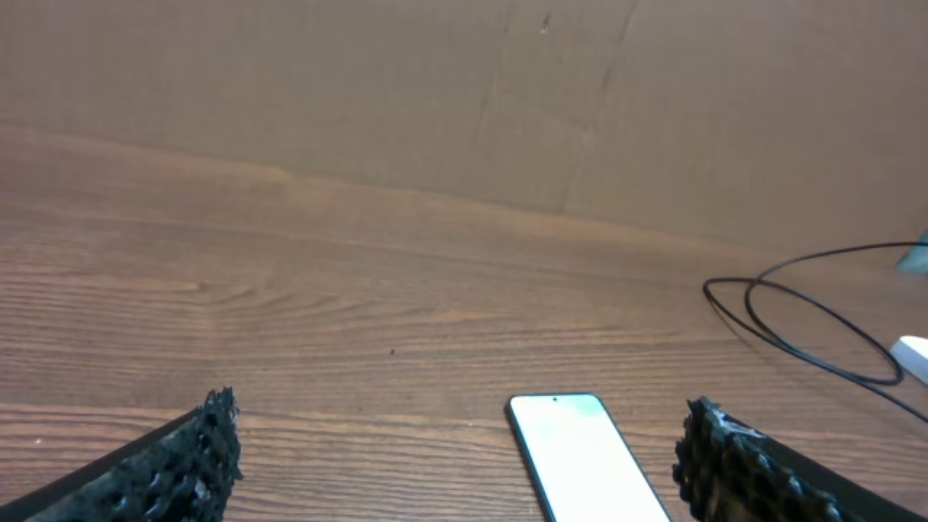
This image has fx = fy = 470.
**Question:** how much left or right till im lined up with the phone
A. 7.9 cm right
B. 7.9 cm left
**Answer:** A. 7.9 cm right

**Question:** If I want the jaws centered on the phone vertically in the wrist view, how far up or down do I go?
A. 17.6 cm up
B. 17.6 cm down
**Answer:** B. 17.6 cm down

**Question:** For this image, determine the depth of the phone.
A. 41.1 cm
B. 59.5 cm
C. 28.4 cm
**Answer:** C. 28.4 cm

